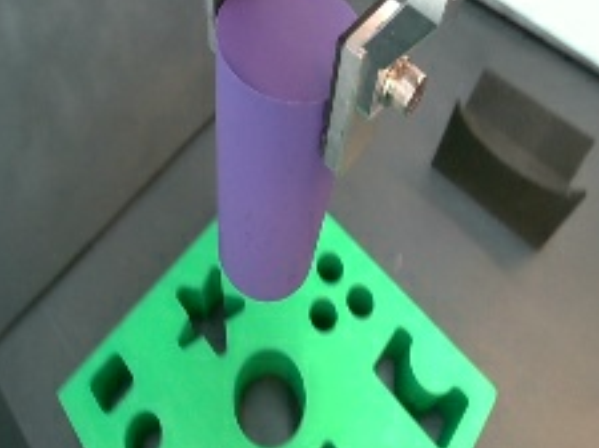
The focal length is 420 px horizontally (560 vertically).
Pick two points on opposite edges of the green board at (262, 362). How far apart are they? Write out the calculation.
Actual size ≈ 28.9 cm
Edge pixels: (86, 362), (469, 362)
Size in pixels = 469 - 86 = 383 px
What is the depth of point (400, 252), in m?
0.41
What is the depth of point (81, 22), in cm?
39.8
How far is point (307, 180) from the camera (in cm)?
15.2
